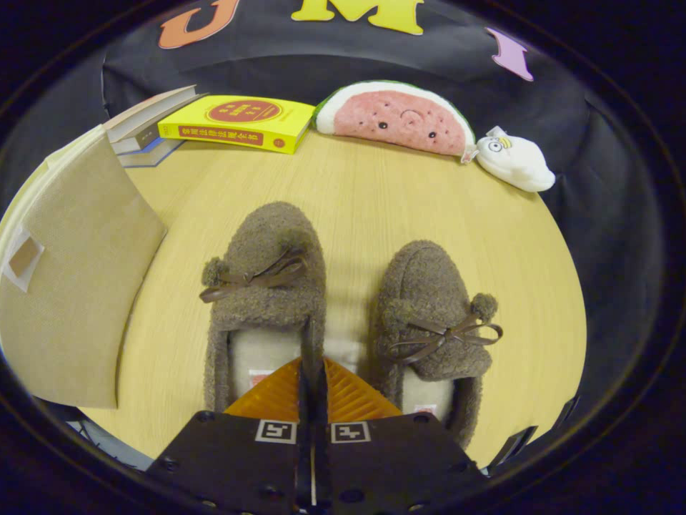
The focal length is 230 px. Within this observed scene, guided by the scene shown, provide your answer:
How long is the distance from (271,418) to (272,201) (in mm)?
244

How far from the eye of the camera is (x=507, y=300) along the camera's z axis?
0.747 ft

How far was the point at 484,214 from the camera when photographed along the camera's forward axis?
1.032ft

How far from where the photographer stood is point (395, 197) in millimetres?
293

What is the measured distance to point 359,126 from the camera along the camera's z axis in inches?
13.11

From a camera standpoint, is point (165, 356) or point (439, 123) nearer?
point (165, 356)

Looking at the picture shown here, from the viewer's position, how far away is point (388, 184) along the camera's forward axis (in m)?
0.307

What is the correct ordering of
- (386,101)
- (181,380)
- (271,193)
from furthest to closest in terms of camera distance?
(386,101)
(271,193)
(181,380)

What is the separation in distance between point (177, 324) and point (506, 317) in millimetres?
344

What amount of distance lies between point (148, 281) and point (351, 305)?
0.202m

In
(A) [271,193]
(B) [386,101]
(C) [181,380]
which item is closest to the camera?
(C) [181,380]

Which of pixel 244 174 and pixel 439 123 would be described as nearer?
pixel 244 174

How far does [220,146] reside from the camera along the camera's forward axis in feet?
1.036

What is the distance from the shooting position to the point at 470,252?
10.22 inches

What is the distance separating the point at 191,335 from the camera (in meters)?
0.150

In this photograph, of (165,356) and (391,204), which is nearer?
(165,356)

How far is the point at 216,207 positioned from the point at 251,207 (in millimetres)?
44

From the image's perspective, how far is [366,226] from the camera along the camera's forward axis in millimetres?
252

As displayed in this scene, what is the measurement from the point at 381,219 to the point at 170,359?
27.1cm

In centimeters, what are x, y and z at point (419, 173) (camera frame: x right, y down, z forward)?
(12.8, -15.9, 34.4)

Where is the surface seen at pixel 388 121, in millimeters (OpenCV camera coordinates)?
(82, -262, 317)

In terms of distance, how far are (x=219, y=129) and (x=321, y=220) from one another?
0.827 feet

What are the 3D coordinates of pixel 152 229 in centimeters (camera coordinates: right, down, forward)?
(-19.2, -3.5, 17.2)
